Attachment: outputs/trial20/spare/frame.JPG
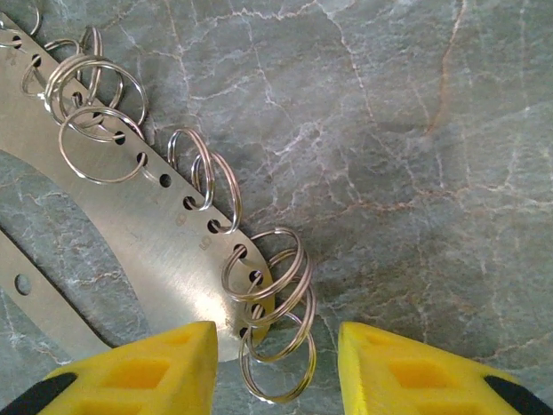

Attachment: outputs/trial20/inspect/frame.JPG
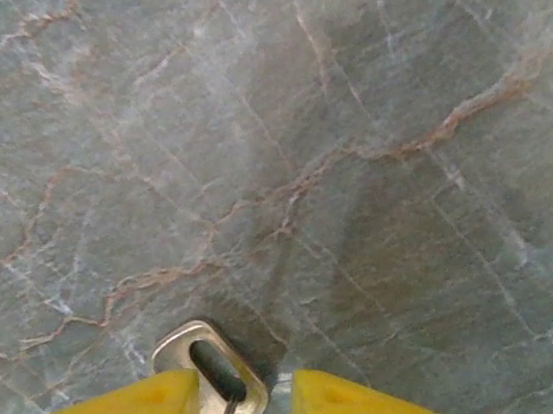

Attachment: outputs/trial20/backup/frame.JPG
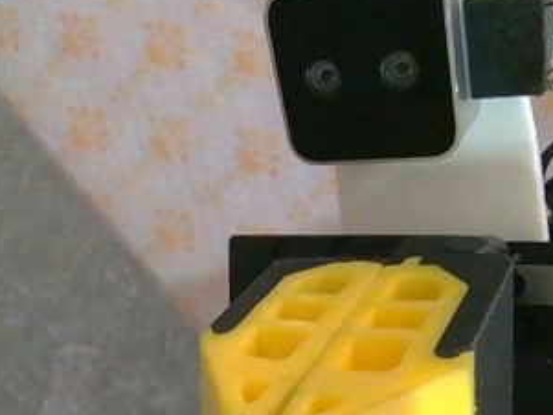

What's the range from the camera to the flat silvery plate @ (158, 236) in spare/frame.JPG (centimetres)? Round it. That's 11 cm.
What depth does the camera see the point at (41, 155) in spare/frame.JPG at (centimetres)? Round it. The depth is 12 cm.
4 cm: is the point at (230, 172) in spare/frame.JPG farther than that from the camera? Yes.
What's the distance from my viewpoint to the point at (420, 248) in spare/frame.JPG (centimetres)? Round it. Looks like 9 cm.
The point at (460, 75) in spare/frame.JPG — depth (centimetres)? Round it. Estimated at 8 cm.
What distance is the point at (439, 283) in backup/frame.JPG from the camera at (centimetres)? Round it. Depth: 14 cm.
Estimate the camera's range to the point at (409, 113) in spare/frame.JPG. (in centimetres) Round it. 8 cm, roughly.
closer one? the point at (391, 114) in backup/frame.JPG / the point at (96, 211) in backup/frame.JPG The point at (391, 114) in backup/frame.JPG is the nearer one.
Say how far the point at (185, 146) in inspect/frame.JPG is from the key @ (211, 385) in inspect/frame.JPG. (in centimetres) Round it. I get 5 cm.
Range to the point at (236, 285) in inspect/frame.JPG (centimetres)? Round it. 10 cm, roughly.
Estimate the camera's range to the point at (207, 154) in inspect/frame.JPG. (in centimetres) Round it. Depth: 9 cm.
